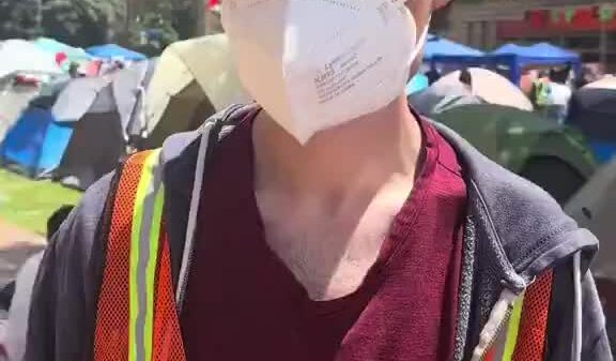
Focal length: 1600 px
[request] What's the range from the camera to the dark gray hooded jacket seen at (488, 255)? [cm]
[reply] 139.5 cm
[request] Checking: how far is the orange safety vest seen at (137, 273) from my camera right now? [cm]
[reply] 136.1 cm
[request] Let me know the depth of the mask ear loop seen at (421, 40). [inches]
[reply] 58.7 in
